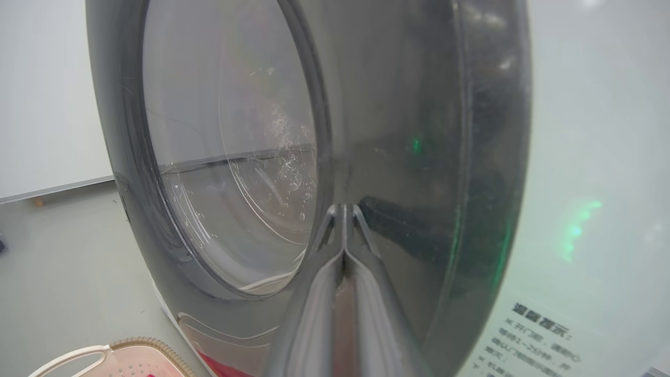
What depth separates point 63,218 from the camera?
0.819 meters

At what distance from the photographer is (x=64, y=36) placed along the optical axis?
0.699m

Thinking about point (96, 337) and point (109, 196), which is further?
point (109, 196)

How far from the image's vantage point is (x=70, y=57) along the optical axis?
72.2 centimetres

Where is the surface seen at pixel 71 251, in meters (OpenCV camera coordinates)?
(-0.780, 0.125, 0.731)

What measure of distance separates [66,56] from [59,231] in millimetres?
534

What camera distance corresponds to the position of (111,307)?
0.582 m

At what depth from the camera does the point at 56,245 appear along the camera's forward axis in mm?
735

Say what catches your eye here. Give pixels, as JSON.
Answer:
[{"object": "washing machine door", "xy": [398, 131]}]

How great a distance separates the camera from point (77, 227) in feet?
2.633

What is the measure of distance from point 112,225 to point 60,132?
12.58 inches

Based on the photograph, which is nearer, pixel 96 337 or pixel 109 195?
pixel 96 337

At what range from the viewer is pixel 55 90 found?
711 millimetres

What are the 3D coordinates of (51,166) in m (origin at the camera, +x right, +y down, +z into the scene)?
(-0.854, -0.130, 0.733)

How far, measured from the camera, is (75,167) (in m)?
0.785

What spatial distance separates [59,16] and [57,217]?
61.4 cm

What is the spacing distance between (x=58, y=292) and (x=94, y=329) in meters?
0.186
